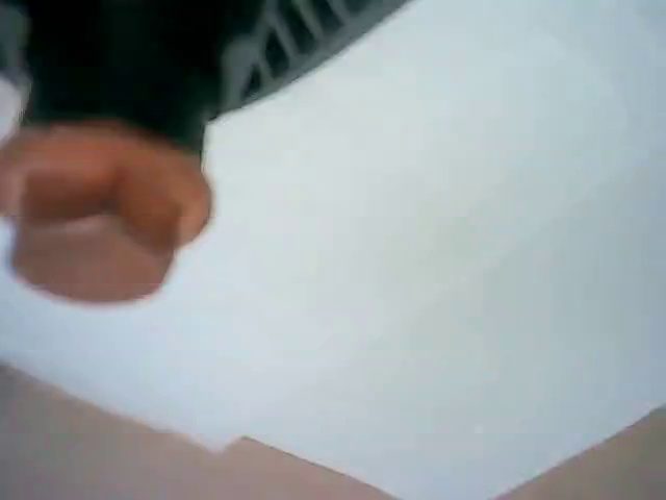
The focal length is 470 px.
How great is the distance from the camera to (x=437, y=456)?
0.707 ft

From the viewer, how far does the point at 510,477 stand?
0.205 metres

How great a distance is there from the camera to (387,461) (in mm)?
216

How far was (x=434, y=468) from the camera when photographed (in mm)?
212

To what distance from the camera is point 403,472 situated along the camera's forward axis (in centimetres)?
21.2

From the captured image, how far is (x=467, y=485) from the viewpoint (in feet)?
0.670

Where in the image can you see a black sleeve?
(116,73)

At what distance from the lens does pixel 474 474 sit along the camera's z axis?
208 mm
